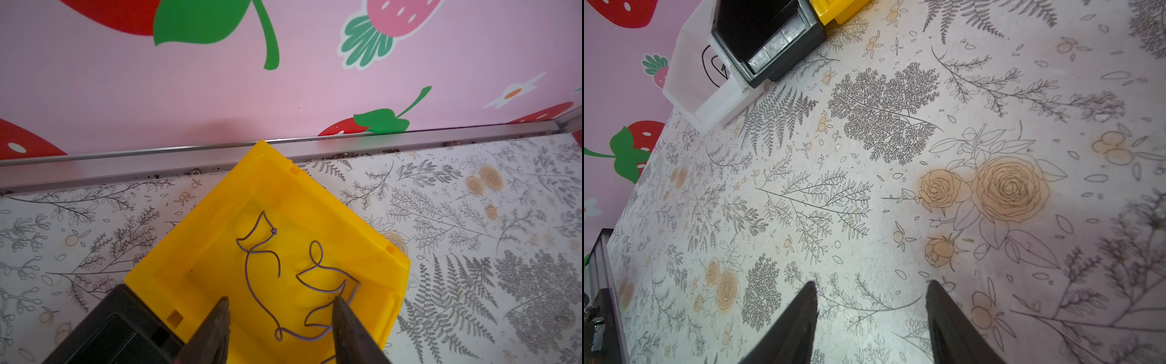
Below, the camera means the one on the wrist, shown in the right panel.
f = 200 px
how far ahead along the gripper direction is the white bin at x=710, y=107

It's 24 cm.

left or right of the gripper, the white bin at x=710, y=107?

My answer: left.

